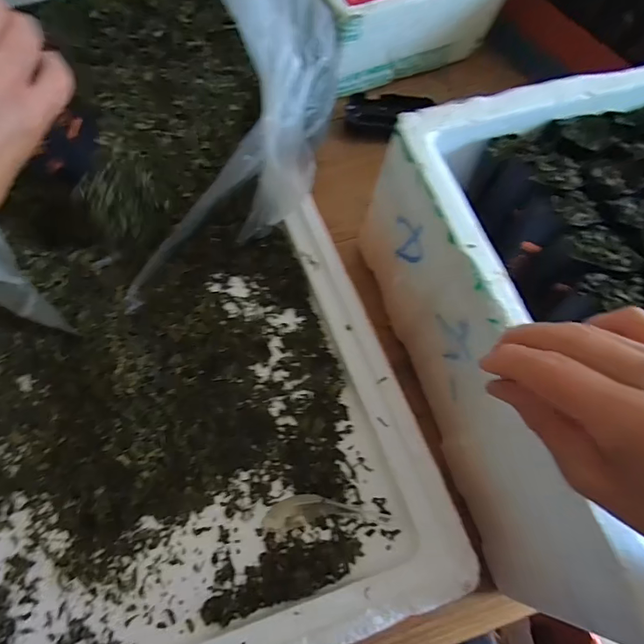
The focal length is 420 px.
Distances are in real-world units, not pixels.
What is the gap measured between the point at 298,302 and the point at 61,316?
0.728 ft

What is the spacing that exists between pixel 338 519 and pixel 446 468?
11.3 cm

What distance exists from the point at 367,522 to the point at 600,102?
15.42 inches

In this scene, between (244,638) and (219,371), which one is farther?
(219,371)

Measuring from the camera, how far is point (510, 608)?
0.360m

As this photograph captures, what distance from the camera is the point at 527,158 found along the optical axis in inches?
14.34

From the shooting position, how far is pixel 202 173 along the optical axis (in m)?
0.413

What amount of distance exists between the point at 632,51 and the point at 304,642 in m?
0.693

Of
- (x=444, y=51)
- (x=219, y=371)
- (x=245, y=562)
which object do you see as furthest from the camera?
(x=444, y=51)

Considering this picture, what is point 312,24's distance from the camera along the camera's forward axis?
1.373 feet

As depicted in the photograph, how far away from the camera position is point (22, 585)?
294 mm

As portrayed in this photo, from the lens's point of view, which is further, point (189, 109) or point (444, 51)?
point (444, 51)

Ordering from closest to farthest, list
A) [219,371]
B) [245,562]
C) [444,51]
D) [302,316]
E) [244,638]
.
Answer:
[244,638], [245,562], [219,371], [302,316], [444,51]

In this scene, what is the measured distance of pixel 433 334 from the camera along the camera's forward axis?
373mm

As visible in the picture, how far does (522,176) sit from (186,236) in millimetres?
291

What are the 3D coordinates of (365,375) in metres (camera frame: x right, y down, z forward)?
(0.035, 0.048, 0.379)

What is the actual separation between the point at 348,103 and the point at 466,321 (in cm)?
35.4

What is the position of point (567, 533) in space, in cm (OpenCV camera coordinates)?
(14.1, 12.6, 26.7)

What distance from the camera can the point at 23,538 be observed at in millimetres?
307

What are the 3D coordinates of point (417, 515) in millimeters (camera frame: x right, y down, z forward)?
(72, 154, 342)

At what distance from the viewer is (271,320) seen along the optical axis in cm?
41.6

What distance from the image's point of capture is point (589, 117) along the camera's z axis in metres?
0.398
